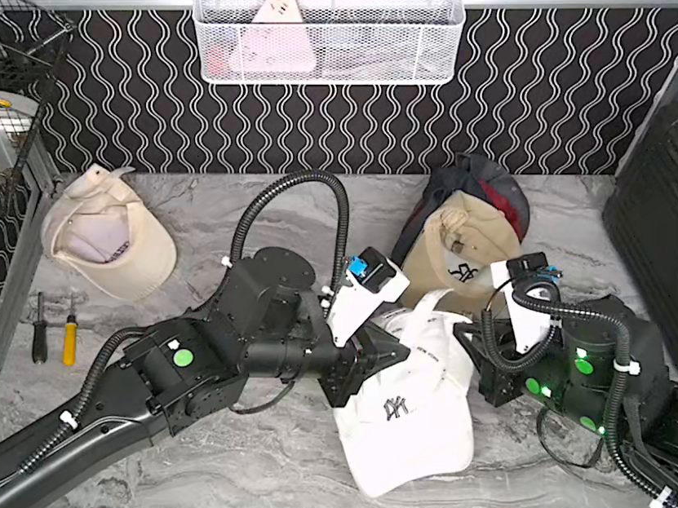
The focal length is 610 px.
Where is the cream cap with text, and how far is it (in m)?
(96, 228), 1.138 m
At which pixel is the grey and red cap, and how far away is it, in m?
(487, 180), 1.166 m
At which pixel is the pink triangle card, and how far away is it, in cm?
(260, 49), 89.3 cm
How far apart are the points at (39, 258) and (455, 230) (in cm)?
74.5
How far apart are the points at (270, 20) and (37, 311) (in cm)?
61.1
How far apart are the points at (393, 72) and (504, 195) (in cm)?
36.4
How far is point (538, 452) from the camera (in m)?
0.88
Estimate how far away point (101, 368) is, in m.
0.47
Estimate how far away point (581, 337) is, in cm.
48.8
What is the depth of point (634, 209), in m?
1.03
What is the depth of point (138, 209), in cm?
110.8
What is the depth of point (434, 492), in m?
0.85
